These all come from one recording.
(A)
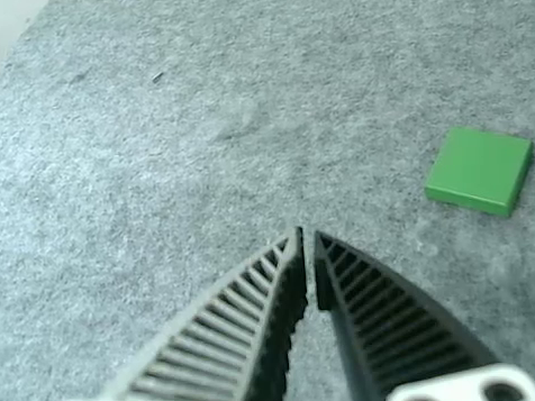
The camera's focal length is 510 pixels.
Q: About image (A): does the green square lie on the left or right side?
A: right
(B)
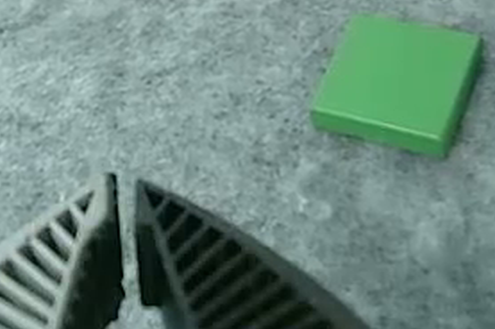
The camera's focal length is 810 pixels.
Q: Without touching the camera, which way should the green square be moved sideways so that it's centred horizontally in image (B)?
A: left
